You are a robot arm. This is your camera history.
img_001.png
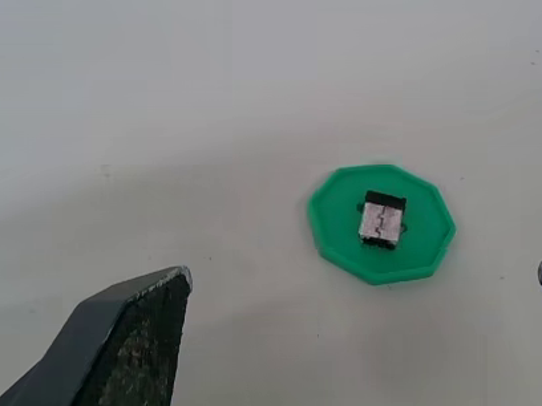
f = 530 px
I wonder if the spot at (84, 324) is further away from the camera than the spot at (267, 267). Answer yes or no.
No.
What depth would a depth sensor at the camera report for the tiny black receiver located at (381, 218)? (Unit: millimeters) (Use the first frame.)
164mm.
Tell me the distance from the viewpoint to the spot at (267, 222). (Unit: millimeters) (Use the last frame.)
174mm.
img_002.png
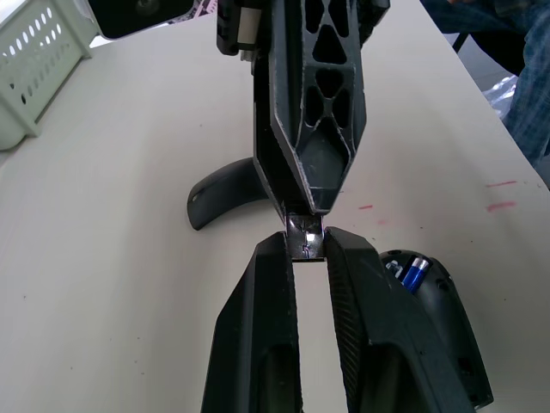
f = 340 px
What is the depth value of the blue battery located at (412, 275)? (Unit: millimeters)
214mm.
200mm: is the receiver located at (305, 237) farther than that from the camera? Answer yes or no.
No.
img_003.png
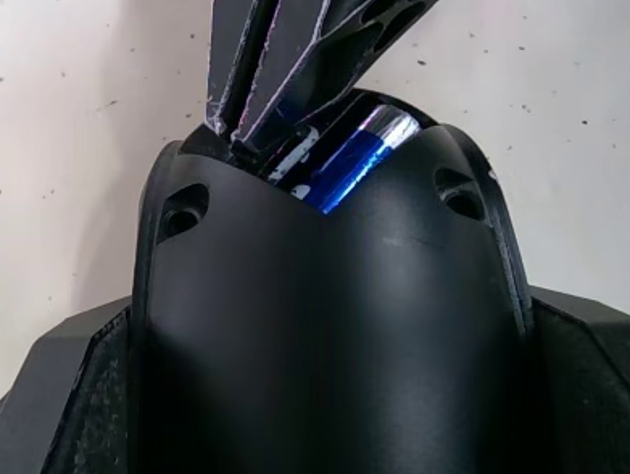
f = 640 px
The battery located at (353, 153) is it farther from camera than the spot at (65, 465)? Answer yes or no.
Yes.
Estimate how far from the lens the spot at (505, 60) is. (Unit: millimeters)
141mm.
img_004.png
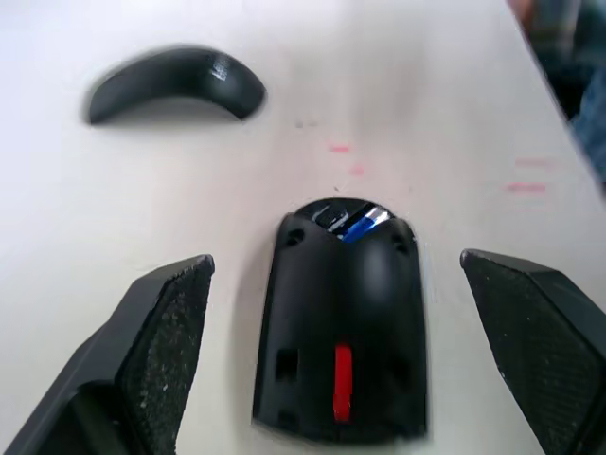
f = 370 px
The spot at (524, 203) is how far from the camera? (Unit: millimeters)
181mm.
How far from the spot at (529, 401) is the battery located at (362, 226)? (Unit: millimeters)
90mm.
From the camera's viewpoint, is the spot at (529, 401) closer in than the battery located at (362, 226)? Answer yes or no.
Yes.
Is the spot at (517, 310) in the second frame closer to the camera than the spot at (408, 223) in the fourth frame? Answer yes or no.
No.
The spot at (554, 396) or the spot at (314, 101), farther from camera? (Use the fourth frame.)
The spot at (314, 101).
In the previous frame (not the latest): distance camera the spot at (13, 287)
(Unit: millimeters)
112mm.
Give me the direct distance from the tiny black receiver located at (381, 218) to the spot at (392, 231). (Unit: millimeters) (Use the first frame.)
6mm.
